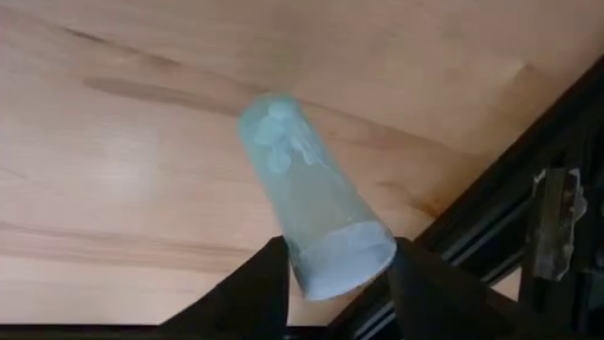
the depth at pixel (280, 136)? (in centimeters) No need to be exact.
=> 12 cm
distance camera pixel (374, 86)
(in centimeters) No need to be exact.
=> 15 cm
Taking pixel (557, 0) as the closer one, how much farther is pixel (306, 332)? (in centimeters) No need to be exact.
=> 15 cm
